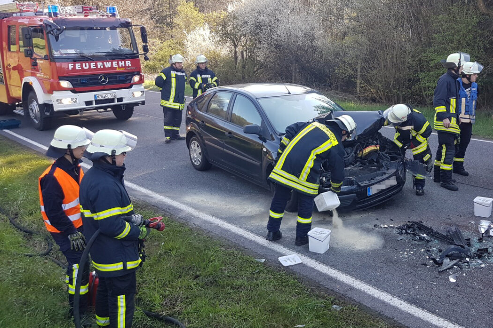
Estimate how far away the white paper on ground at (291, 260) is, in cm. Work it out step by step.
Edge pixels: (279, 262), (300, 257)
Actual size ≈ 21.5 cm
Apparent size = √((300 − 279)² + (262 − 257)²) = 22 px
Focal length ≈ 460 px
Depth = focal length × actual size ÷ apparent size = 460 × 21.5 ÷ 22 = 449.5 cm
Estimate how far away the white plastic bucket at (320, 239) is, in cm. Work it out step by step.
Edge pixels: (319, 227), (319, 253)
Actual size ≈ 28.2 cm
Apparent size = 253 − 227 = 26 px
Depth = focal length × actual size ÷ apparent size = 460 × 28.2 ÷ 26 = 498.9 cm
